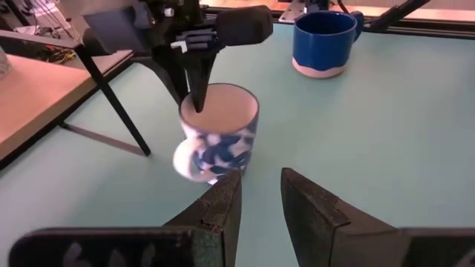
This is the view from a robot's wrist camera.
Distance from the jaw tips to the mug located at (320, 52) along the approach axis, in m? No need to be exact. approx. 0.34m
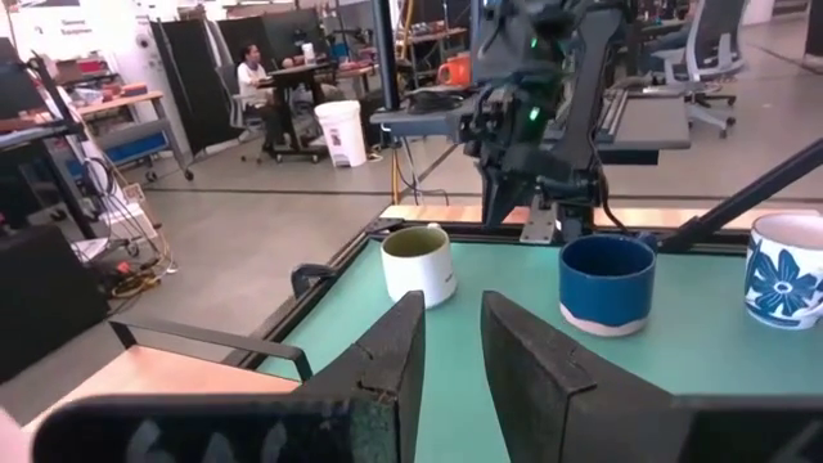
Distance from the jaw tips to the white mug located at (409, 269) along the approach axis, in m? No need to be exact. approx. 0.41m
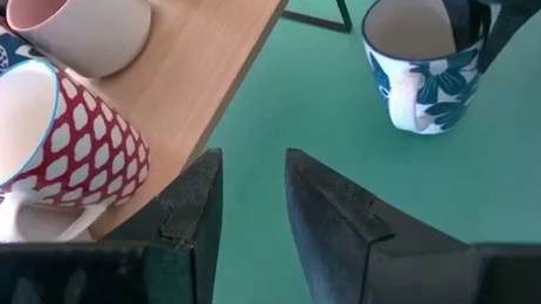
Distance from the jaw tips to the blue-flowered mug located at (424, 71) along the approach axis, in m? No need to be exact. approx. 0.15m
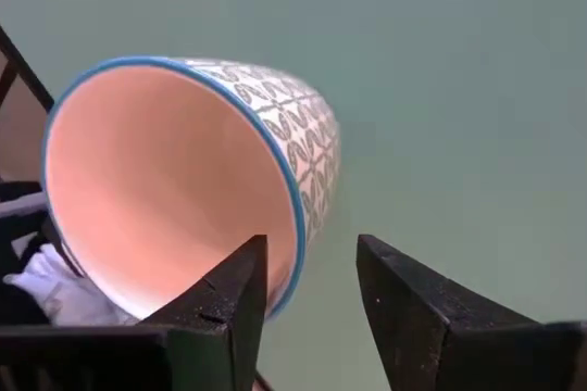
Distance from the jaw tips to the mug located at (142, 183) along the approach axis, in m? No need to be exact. approx. 0.03m
